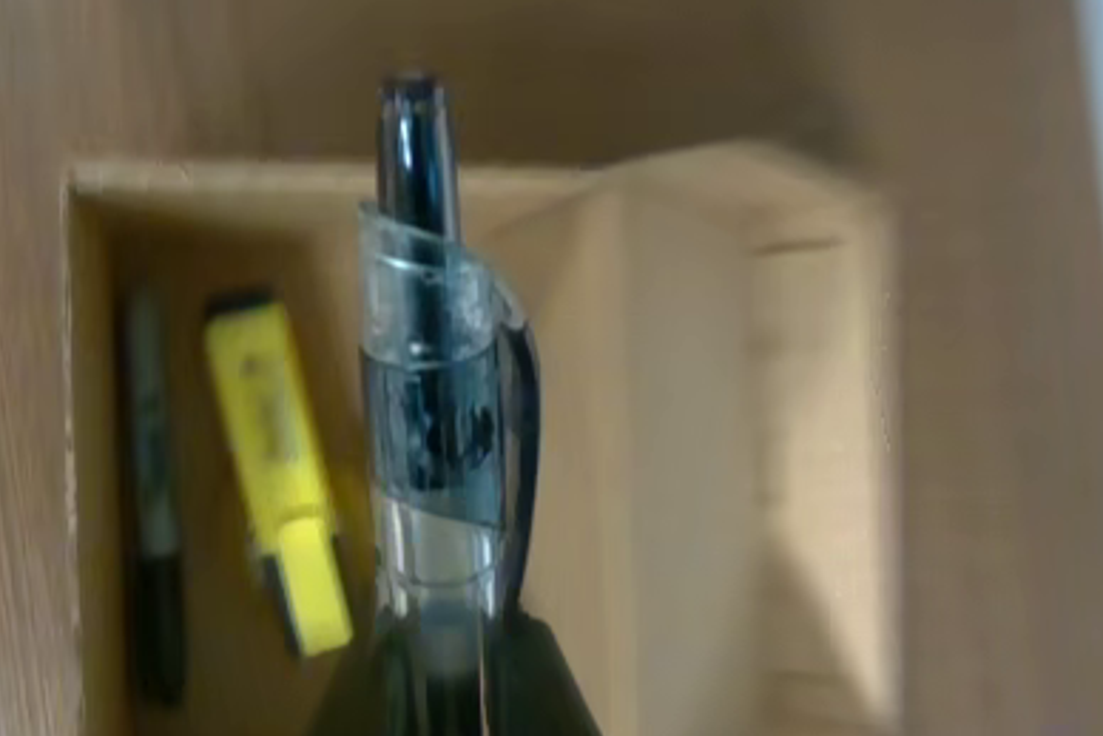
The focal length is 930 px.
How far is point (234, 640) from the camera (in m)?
0.33
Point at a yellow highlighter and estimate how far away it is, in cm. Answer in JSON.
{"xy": [260, 396], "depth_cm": 31.4}
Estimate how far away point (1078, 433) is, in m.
0.45
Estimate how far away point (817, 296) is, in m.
0.40
